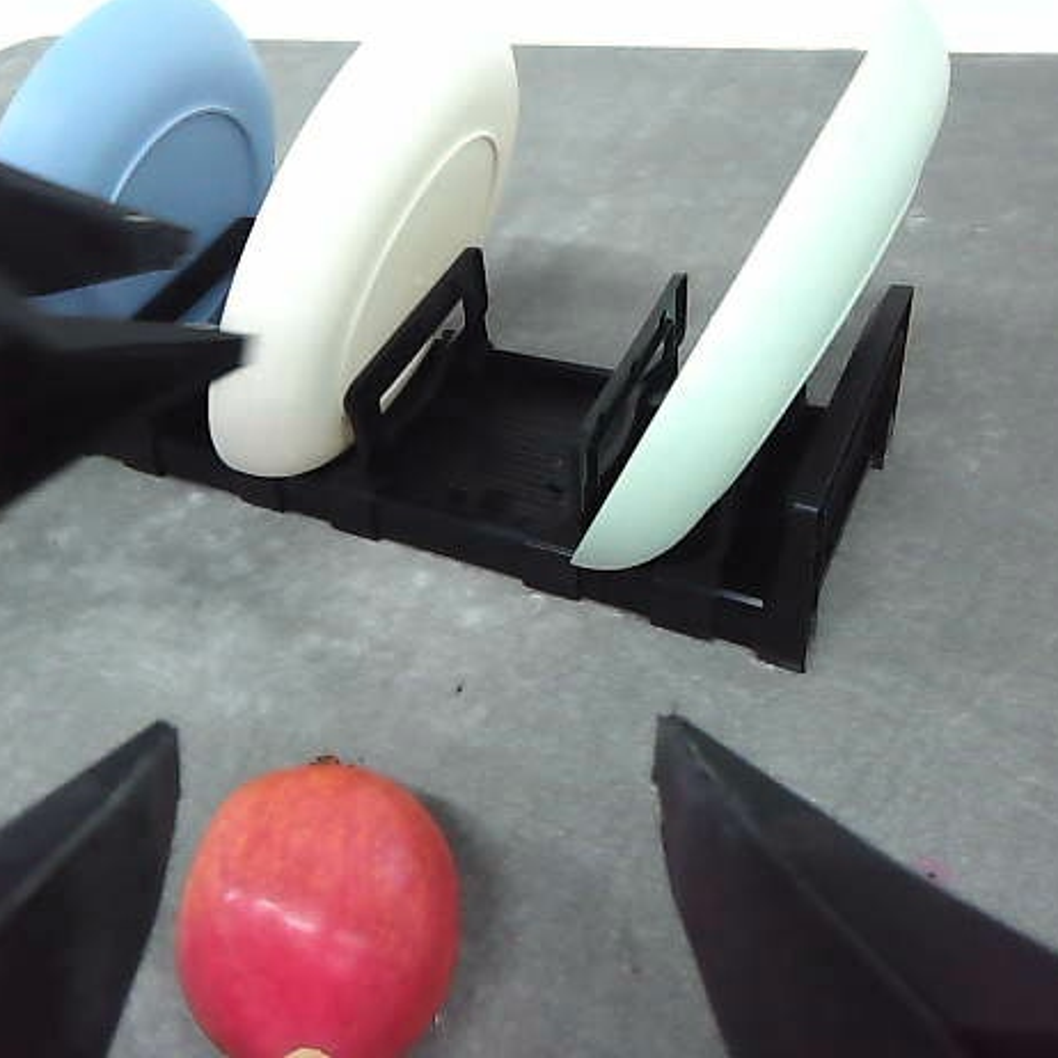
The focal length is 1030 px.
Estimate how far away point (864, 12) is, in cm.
64.4
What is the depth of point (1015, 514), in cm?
38.2
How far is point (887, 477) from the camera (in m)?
0.41
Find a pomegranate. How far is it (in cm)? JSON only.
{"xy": [319, 908], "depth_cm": 25.5}
